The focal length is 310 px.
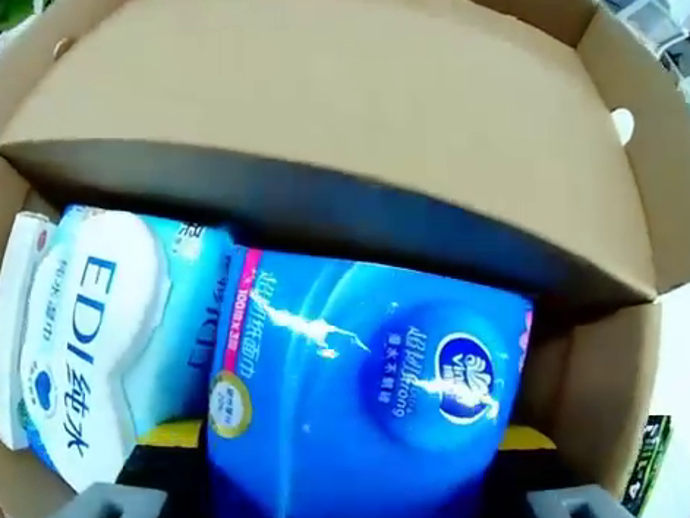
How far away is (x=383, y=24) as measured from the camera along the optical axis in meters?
0.083

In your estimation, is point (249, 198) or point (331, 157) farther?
point (249, 198)

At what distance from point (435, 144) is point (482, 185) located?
0.014 meters

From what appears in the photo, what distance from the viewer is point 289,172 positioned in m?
0.066

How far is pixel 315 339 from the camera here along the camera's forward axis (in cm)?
7.3

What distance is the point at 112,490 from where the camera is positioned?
1.68 inches

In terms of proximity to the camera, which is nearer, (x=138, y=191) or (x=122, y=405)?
(x=122, y=405)

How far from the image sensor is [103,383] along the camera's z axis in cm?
7.0

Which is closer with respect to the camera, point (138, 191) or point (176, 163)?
point (176, 163)

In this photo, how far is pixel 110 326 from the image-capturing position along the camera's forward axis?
0.247 feet

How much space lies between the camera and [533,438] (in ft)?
0.255

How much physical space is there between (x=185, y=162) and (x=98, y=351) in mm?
66

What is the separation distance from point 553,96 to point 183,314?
14.4 centimetres

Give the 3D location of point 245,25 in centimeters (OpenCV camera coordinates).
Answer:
(-3.3, -8.3, 8.1)

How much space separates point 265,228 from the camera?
9.7 cm

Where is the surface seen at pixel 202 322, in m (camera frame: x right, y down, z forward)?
(-0.045, 0.019, 0.089)

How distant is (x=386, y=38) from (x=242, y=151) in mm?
61

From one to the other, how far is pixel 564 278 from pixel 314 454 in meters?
0.082

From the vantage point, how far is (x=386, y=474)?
65 millimetres

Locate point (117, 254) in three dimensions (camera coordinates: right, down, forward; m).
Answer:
(-0.074, -0.003, 0.082)

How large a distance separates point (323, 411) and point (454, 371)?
3.4 centimetres
